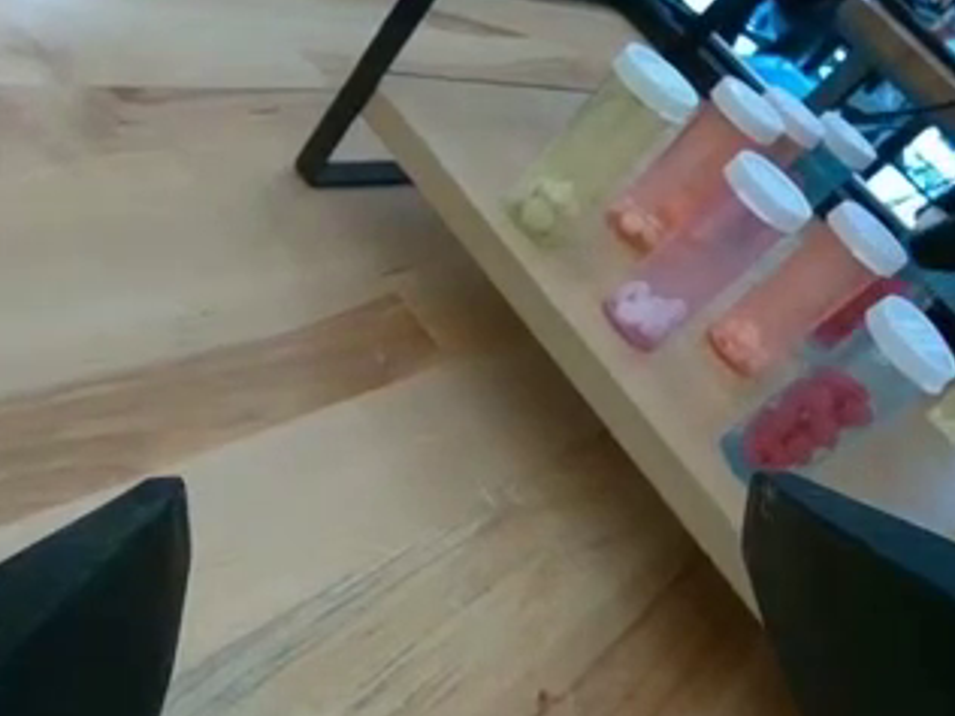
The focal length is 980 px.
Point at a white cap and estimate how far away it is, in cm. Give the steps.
Location: (917, 351)
Opposite edges: (874, 304), (951, 381)
Span in pixels = sqrt((951 - 874)^2 + (381 - 304)^2) = 109 px
True span ≈ 2.7 cm
Distance from the camera = focal length * true span / span in pixels = 980 * 2.7 / 109 = 24.3 cm
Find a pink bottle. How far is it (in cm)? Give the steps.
Location: (754, 216)
Opposite edges: (623, 336), (785, 173)
Span in pixels = sqrt((785 - 623)^2 + (336 - 173)^2) = 230 px
True span ≈ 6.5 cm
Distance from the camera = focal length * true span / span in pixels = 980 * 6.5 / 230 = 27.7 cm
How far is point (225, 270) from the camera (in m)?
0.28
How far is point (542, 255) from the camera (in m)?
0.30
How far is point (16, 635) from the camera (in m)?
0.07
